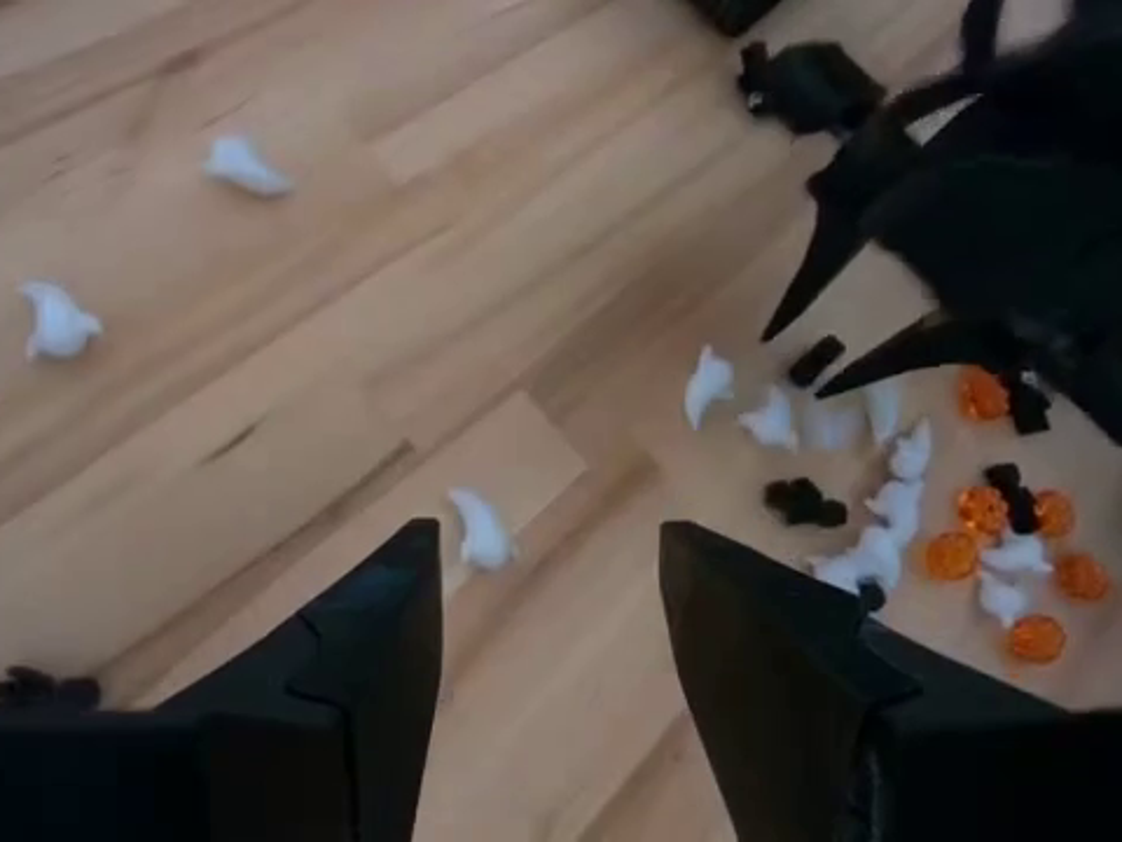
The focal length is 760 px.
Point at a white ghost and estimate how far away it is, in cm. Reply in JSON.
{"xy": [66, 326], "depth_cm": 25.3}
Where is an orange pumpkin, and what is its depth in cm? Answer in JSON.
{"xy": [1039, 639], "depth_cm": 34.0}
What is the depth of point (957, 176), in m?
0.220
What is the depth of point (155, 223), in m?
0.280
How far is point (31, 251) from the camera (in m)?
0.264
